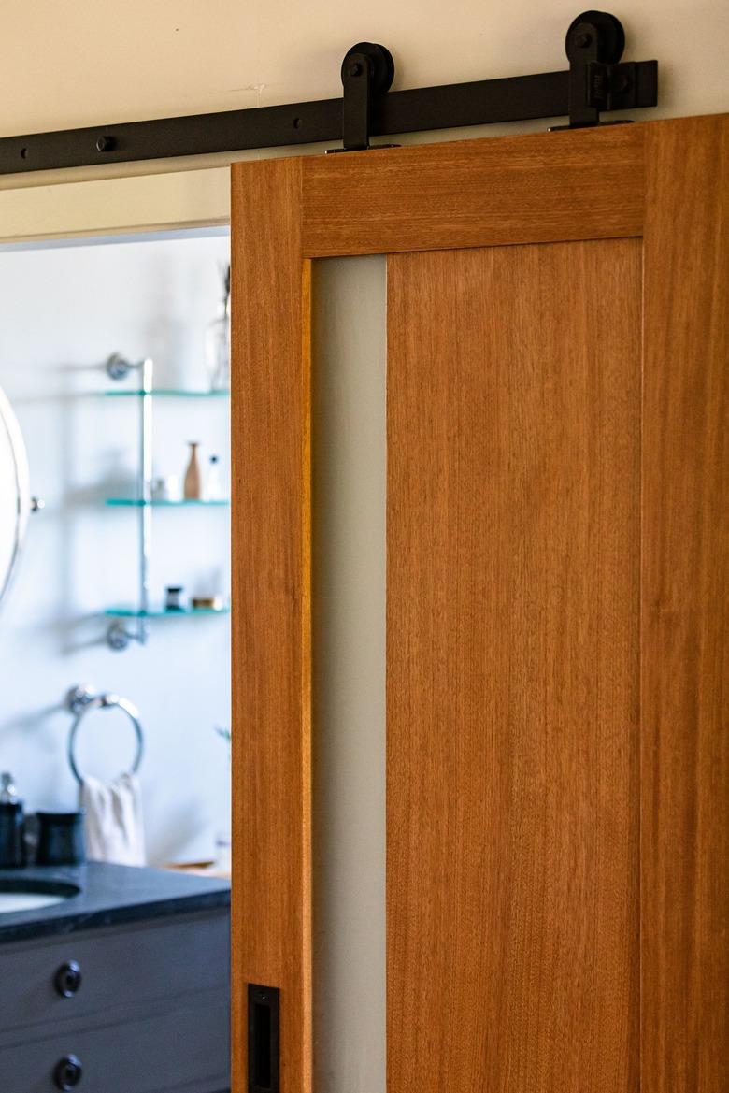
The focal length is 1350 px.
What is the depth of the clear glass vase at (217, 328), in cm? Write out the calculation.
Edge pixels: (226, 267), (225, 392)
True size ≈ 31.3 cm
Size in pixels = √((226 − 225)² + (392 − 267)²) = 125 px
Distance = focal length × true size ÷ size in pixels = 1350 × 31.3 ÷ 125 = 338.0 cm
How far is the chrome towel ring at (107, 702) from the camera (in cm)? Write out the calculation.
Edge pixels: (79, 687), (79, 786)
True size ≈ 23.4 cm
Size in pixels = 786 − 687 = 99 px
Distance = focal length × true size ÷ size in pixels = 1350 × 23.4 ÷ 99 = 319.1 cm
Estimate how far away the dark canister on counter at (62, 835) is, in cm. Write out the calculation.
Edge pixels: (59, 812), (59, 867)
True size ≈ 11.7 cm
Size in pixels = 867 − 812 = 55 px
Distance = focal length × true size ÷ size in pixels = 1350 × 11.7 ÷ 55 = 287.2 cm
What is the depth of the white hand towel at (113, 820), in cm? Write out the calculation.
Edge pixels: (123, 774), (131, 866)
True size ≈ 21.7 cm
Size in pixels = √((131 − 123)² + (866 − 774)²) = 92 px
Distance = focal length × true size ÷ size in pixels = 1350 × 21.7 ÷ 92 = 318.4 cm
